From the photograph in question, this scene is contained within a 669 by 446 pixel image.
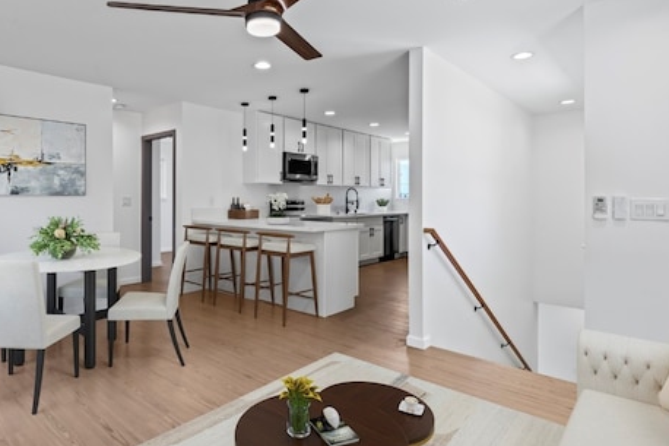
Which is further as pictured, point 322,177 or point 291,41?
point 322,177

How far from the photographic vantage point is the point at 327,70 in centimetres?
414

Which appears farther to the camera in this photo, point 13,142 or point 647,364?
point 13,142

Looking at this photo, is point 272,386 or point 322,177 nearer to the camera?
point 272,386

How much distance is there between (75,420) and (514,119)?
19.7 feet

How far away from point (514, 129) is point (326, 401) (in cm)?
526

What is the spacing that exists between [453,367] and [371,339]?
2.56 ft

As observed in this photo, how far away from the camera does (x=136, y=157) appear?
5.98 metres

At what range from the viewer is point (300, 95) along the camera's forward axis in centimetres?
516

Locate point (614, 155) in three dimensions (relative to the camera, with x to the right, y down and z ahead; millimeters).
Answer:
(1727, -435, 2810)

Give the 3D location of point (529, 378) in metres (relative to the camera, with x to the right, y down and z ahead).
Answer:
(1.33, 1.06, 3.19)

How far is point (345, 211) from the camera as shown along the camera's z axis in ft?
28.4

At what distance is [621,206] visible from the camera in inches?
111

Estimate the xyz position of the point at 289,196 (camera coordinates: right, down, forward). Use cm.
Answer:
(-81, -48, 730)

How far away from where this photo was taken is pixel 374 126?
7546 mm

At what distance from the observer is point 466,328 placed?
4.43 meters

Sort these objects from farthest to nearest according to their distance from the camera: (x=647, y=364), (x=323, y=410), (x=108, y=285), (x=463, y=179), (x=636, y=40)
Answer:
1. (x=463, y=179)
2. (x=108, y=285)
3. (x=636, y=40)
4. (x=647, y=364)
5. (x=323, y=410)

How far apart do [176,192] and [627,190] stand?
4867 mm

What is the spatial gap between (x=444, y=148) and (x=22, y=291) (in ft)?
11.4

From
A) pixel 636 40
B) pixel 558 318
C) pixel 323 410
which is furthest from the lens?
pixel 558 318

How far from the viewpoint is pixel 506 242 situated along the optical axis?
573 cm

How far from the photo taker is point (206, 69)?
156 inches

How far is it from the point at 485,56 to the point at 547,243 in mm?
4199
